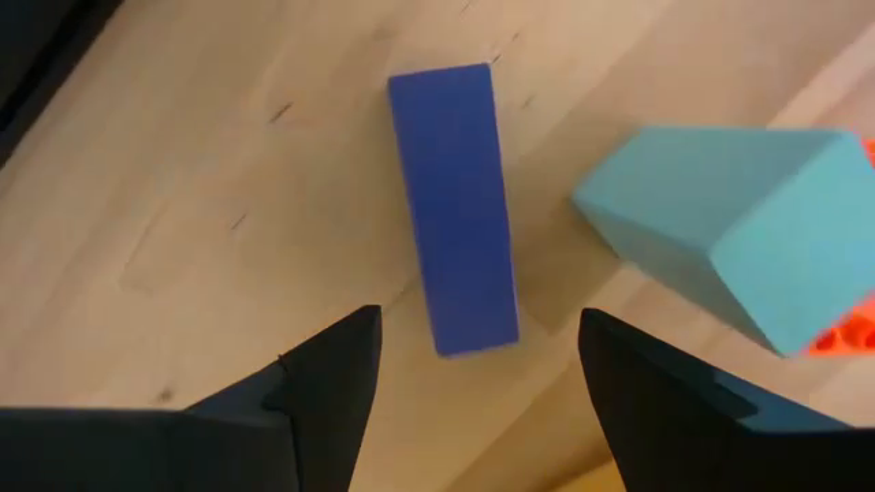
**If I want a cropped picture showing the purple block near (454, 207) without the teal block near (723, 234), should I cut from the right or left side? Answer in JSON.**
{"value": "right"}

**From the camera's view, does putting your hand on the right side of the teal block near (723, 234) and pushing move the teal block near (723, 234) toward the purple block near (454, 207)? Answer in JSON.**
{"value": "yes"}

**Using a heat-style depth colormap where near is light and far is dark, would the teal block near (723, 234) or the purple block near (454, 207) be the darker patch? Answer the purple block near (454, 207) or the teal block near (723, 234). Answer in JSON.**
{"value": "the purple block"}

